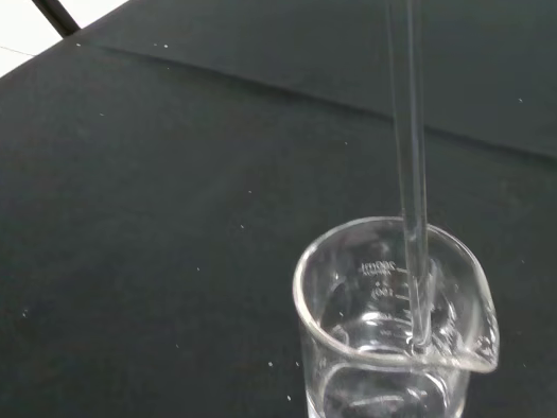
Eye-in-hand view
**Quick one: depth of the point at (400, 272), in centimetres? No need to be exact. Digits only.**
26

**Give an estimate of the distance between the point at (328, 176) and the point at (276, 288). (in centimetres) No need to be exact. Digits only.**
10

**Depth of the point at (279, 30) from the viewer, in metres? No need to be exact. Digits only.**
0.57

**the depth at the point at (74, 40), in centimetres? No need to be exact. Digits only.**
58

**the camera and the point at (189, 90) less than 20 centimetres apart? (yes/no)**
No.

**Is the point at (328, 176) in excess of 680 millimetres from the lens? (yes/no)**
No.

